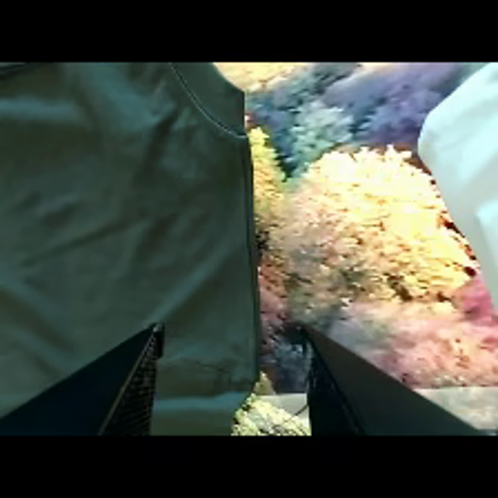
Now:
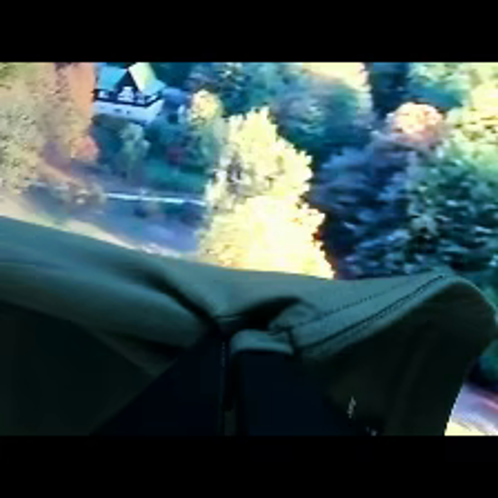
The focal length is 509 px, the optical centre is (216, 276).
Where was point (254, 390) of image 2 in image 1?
on the gripper
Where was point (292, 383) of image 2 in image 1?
on the gripper
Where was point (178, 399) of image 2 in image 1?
on the gripper
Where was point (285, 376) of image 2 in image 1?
on the gripper
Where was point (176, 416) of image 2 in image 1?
on the gripper
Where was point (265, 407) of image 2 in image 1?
on the gripper
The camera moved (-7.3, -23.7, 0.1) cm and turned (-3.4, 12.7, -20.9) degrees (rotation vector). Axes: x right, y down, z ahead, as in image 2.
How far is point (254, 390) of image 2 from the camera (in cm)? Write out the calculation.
Same point in image 1: it moves with the camera, so can't triangulate
Depth ≈ 11.9 cm
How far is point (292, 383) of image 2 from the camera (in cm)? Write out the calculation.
Same point in image 1: it moves with the camera, so can't triangulate
Depth ≈ 12.0 cm
